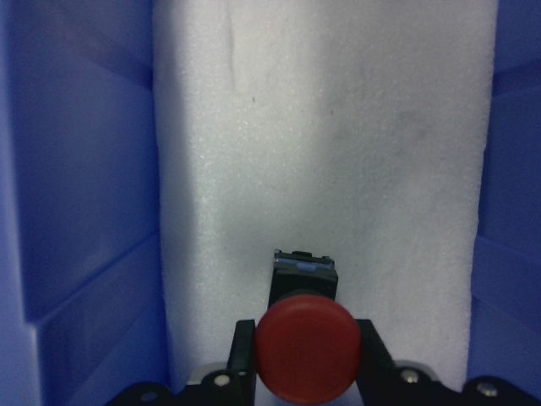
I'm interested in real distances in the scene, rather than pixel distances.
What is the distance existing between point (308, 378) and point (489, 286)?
0.411 feet

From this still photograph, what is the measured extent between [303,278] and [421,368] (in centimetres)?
7.3

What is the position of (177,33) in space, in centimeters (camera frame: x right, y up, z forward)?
(-5.5, 9.4, 21.6)

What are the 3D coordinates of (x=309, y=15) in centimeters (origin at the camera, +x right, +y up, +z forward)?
(1.8, 10.4, 21.7)

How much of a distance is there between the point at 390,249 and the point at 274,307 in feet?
0.37

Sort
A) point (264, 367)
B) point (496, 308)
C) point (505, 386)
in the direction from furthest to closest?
point (496, 308)
point (264, 367)
point (505, 386)

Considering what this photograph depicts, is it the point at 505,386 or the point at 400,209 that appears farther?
the point at 400,209

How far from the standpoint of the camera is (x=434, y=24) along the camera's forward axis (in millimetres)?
220

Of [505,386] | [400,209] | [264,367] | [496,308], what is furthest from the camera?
[400,209]

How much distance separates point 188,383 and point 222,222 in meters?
0.12

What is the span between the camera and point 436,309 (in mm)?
240

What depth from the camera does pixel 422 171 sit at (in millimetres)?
231

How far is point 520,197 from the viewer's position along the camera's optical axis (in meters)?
0.19

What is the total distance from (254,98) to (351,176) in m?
0.07

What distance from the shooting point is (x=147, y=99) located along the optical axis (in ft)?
0.69

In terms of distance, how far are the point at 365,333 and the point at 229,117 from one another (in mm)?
138

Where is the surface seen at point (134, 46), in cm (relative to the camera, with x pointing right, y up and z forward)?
(-7.0, 7.7, 19.2)

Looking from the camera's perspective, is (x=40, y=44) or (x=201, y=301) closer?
(x=40, y=44)

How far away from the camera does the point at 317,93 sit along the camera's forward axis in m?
0.22

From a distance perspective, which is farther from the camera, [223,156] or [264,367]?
[223,156]

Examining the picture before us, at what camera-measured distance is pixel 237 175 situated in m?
0.23

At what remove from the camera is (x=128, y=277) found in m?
0.18

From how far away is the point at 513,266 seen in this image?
19.3 centimetres
